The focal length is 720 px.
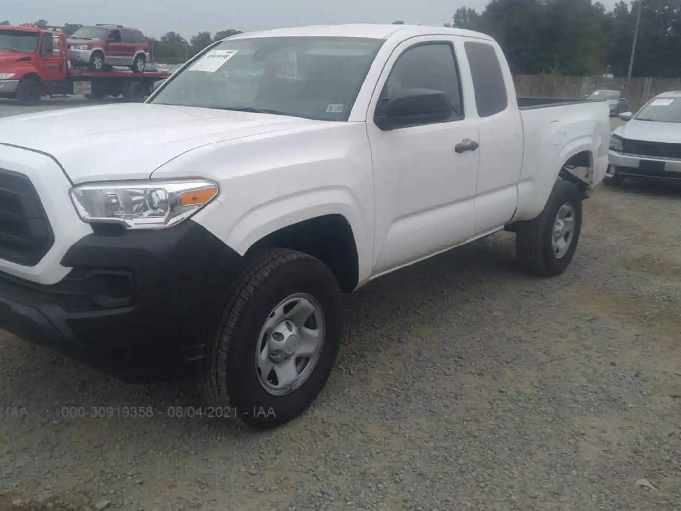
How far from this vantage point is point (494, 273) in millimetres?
6352

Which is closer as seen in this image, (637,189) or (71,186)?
(71,186)

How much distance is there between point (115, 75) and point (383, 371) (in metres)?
22.9

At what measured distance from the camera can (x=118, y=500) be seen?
302 cm

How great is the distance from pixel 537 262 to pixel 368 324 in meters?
1.83

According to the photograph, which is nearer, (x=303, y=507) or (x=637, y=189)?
(x=303, y=507)

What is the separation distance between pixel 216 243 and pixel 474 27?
37093mm

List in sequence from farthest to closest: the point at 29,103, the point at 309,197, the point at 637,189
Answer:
the point at 29,103 > the point at 637,189 > the point at 309,197

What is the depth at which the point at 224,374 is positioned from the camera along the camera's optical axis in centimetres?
320

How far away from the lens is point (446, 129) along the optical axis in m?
4.55

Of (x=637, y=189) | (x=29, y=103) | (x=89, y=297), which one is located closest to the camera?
(x=89, y=297)

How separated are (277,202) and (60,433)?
5.12 ft

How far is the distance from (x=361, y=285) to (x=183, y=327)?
133cm

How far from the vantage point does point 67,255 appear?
115 inches

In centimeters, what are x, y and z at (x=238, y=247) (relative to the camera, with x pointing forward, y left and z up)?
(314, 45, 3)

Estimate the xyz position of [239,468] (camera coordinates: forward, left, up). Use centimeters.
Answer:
(329, 46, -97)

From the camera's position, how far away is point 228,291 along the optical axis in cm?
318

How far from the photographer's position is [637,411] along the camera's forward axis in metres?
4.03

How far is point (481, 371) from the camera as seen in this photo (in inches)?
173

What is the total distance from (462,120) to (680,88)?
3707cm

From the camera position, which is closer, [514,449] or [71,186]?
[71,186]

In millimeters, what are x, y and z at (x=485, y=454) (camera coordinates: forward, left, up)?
(3515, -691, -947)

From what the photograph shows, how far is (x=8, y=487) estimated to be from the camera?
10.0 ft
